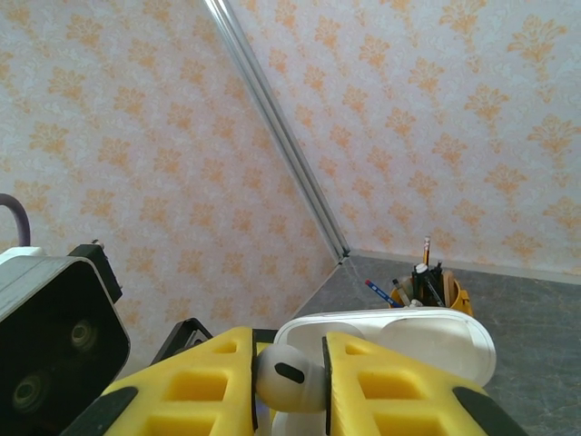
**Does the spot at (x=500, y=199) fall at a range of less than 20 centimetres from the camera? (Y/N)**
N

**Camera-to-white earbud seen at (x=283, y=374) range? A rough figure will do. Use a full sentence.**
The distance between the camera and the white earbud seen at (x=283, y=374) comes out to 7 centimetres.

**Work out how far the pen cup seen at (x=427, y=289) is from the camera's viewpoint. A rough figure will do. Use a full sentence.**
The pen cup seen at (x=427, y=289) appears at a camera distance of 49 centimetres.

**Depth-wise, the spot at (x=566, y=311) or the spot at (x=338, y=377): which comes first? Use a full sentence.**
Between the spot at (x=566, y=311) and the spot at (x=338, y=377), the one that comes first in depth is the spot at (x=338, y=377).

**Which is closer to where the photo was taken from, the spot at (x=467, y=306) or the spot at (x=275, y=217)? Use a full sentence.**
Checking the spot at (x=467, y=306) against the spot at (x=275, y=217), the one with less depth is the spot at (x=467, y=306).

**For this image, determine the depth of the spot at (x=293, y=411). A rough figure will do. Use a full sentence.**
In this image, the depth of the spot at (x=293, y=411) is roughly 7 centimetres.

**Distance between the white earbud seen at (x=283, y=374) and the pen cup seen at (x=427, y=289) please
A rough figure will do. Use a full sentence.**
Measured in 3D, the distance from the white earbud seen at (x=283, y=374) to the pen cup seen at (x=427, y=289) is 46 centimetres.

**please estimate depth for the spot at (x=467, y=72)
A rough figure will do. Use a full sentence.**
Along the camera's viewing axis, the spot at (x=467, y=72) is 49 centimetres out.

